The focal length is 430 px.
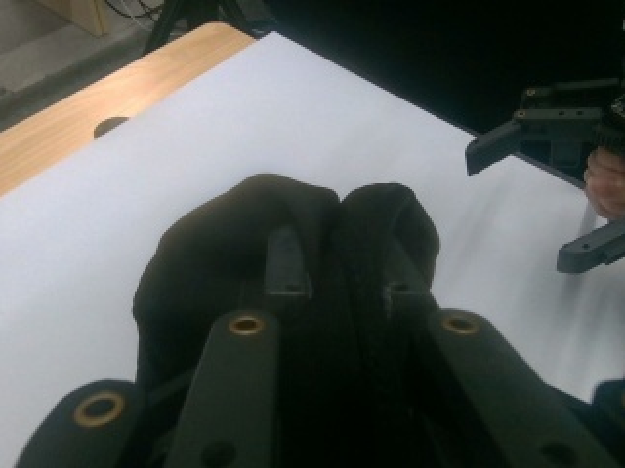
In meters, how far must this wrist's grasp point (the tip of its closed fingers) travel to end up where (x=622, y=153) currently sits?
0.25

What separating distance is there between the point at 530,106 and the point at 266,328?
29.2 cm

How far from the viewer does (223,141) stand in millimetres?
433

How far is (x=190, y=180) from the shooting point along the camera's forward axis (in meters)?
0.40

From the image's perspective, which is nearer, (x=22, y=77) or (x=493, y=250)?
(x=493, y=250)

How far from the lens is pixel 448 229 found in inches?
16.18

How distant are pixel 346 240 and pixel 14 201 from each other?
367mm

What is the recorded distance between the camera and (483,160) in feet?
0.98

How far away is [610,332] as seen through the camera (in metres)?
0.37

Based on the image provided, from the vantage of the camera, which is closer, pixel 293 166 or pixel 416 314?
pixel 416 314

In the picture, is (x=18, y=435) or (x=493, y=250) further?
(x=493, y=250)

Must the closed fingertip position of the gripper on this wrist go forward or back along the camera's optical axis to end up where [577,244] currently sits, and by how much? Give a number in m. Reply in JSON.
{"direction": "forward", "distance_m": 0.115}

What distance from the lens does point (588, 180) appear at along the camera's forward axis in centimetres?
28.9

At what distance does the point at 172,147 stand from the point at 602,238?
0.36m

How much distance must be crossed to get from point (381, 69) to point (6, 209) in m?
0.71

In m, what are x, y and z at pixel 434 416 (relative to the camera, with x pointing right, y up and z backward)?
(0.019, -0.029, -0.068)

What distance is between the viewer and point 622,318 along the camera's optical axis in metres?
0.38

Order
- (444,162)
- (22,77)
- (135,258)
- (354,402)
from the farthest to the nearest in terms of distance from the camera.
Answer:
(22,77) → (444,162) → (135,258) → (354,402)

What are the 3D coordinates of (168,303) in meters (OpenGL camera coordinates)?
(-0.043, -0.021, -0.123)

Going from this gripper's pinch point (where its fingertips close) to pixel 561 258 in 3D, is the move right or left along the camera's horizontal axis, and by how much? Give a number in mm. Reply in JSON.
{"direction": "right", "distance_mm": 128}

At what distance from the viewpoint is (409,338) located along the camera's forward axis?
0.262 ft

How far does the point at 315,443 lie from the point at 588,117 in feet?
0.93

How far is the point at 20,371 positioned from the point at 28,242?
10.8cm

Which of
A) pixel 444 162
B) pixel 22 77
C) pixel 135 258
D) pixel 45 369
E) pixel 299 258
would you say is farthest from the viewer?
pixel 22 77

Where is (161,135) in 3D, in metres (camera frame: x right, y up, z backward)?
(-0.155, 0.101, -0.423)

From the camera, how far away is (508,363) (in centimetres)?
6.4

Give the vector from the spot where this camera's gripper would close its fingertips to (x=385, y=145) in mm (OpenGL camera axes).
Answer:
(77, 104, -353)
